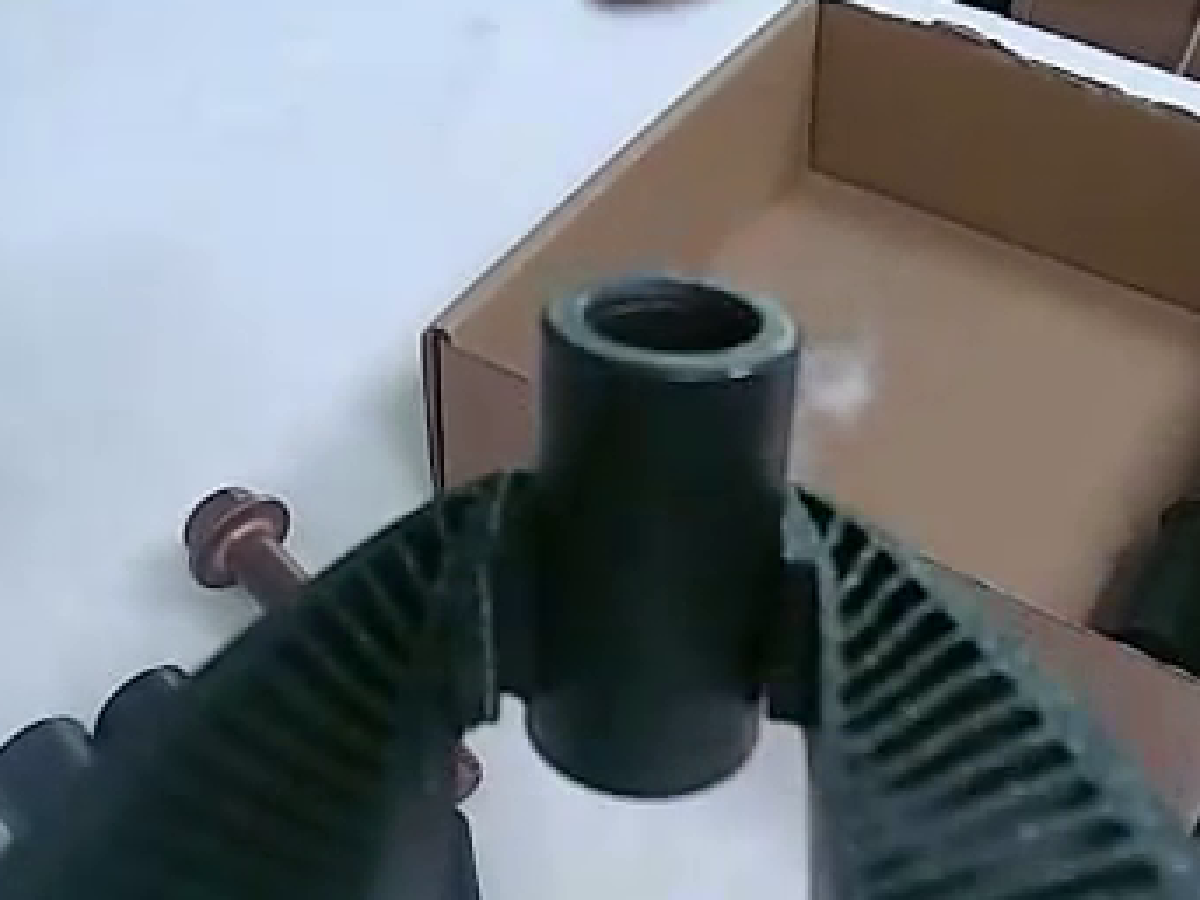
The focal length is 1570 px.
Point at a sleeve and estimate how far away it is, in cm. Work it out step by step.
Position in the image: (659, 516)
Opposite edges: (632, 795), (678, 279)
Size in the image = sqrt((678 - 632)**2 + (795 - 279)**2) = 518 px
Actual size ~ 4.3 cm
Distance from the camera = focal length * actual size / size in the image = 1570 * 4.3 / 518 = 13.0 cm
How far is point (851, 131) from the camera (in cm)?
39.8
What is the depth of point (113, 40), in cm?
44.2
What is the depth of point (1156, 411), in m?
0.348
